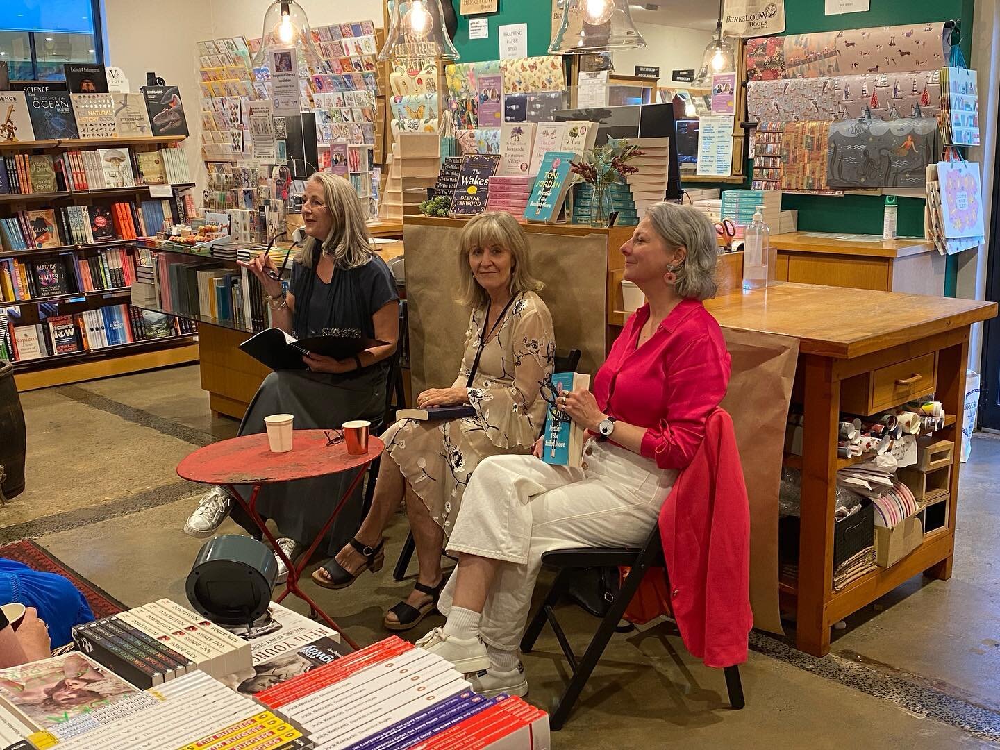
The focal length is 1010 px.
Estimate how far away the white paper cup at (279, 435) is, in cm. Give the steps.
Edges: (279, 414), (279, 452)
Real size across the view ≈ 11.9 cm
Apparent size = 452 − 414 = 38 px
Depth = focal length × real size / apparent size = 1010 × 11.9 / 38 = 316.3 cm
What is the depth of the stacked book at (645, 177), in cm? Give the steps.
Edges: (640, 138), (641, 217)
Real size across the view ≈ 28.1 cm
Apparent size = √((641 − 640)² + (217 − 138)²) = 79 px
Depth = focal length × real size / apparent size = 1010 × 28.1 / 79 = 359.3 cm
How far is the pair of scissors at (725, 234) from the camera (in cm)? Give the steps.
Edges: (723, 220), (729, 252)
Real size across the view ≈ 12.8 cm
Apparent size = √((729 − 723)² + (252 − 220)²) = 33 px
Depth = focal length × real size / apparent size = 1010 × 12.8 / 33 = 391.8 cm
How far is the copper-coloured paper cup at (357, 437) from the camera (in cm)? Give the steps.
Edges: (356, 420), (356, 455)
Real size across the view ≈ 10.6 cm
Apparent size = 455 − 420 = 35 px
Depth = focal length × real size / apparent size = 1010 × 10.6 / 35 = 305.9 cm
